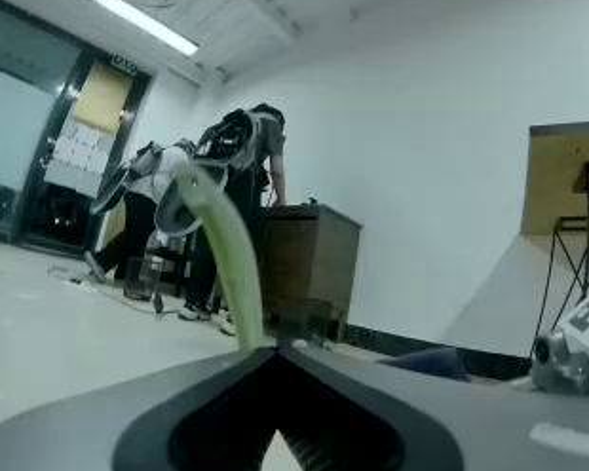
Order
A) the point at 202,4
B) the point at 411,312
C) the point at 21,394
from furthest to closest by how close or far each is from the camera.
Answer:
the point at 202,4
the point at 411,312
the point at 21,394

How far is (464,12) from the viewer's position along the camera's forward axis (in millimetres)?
1574

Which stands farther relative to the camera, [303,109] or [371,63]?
[303,109]

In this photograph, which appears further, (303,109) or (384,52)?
(303,109)

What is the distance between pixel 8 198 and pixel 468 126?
408.9 centimetres

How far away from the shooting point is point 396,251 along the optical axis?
1665 millimetres

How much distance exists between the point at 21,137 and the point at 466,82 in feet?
13.392

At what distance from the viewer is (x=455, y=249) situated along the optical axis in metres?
1.458

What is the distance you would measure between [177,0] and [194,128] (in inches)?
60.84

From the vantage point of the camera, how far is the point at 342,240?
1.675 meters

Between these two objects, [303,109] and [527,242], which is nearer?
[527,242]

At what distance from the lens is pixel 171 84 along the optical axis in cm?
324.0

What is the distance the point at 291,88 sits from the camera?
8.356 ft

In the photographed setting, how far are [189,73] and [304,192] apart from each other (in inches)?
101.87

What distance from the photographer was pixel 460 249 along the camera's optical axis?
1.441 metres

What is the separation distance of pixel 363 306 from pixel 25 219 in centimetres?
337.2

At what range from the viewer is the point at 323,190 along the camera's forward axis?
6.822 ft

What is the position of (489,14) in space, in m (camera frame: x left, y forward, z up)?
(-1.383, 1.453, 1.474)

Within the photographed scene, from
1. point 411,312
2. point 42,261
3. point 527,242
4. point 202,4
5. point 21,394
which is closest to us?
point 21,394

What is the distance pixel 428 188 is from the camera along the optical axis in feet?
5.297

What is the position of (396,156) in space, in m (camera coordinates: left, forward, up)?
(-0.665, 1.779, 0.503)

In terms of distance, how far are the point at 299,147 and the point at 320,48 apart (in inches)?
43.03

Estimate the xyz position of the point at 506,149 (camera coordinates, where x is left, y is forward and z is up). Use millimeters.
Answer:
(-1168, 1355, 448)
